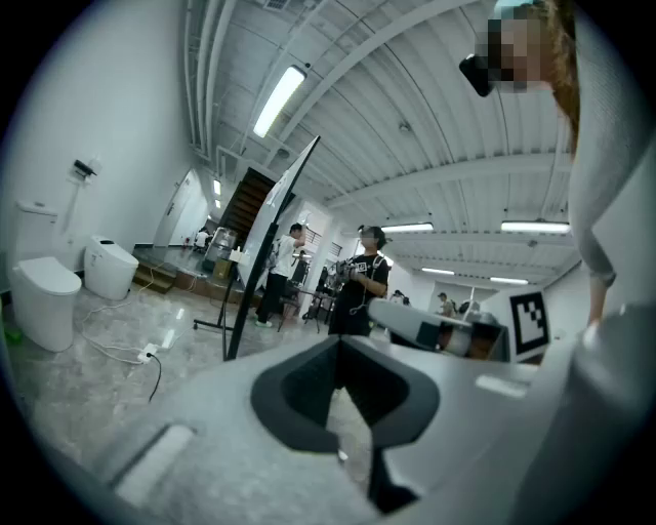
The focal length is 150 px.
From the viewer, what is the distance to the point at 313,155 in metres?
2.184

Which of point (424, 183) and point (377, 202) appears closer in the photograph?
point (424, 183)

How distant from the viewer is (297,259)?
361.0 centimetres

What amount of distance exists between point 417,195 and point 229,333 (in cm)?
329.5

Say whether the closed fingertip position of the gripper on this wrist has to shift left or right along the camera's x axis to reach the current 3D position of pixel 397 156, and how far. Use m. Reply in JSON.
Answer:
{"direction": "right", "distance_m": 0.844}

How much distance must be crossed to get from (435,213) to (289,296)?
328.6 centimetres

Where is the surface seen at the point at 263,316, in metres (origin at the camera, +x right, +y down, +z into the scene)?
(-0.968, 0.795, 2.022)

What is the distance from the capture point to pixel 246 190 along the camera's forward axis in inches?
125.90

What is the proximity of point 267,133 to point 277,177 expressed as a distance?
3.697 feet

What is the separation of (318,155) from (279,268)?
1851 millimetres

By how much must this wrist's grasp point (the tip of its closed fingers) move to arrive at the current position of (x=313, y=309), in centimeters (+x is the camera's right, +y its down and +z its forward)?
(-44.9, 108.5, 338.7)

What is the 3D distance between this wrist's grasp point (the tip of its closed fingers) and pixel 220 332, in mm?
1926

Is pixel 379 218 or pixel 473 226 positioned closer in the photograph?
pixel 473 226

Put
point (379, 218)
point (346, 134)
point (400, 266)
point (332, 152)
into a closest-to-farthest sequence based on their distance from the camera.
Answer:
point (346, 134) < point (332, 152) < point (379, 218) < point (400, 266)

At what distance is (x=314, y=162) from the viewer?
7.703 ft

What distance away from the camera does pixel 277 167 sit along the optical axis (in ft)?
8.788

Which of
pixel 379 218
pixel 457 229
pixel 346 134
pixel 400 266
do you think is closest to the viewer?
pixel 346 134

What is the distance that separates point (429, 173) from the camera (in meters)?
1.671

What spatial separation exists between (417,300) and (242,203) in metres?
5.437

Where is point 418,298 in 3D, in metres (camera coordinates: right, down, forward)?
(2.488, 1.105, 4.035)

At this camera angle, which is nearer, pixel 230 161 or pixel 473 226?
pixel 473 226

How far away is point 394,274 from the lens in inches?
157.11

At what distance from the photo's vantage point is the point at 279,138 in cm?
182.1

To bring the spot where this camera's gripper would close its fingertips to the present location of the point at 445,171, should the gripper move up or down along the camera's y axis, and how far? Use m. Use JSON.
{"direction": "up", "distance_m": 1.160}

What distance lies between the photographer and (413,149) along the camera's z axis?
149.7 centimetres

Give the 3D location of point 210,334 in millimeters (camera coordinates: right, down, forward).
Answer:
(-1259, 772, 1269)

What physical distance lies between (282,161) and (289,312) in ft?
9.435
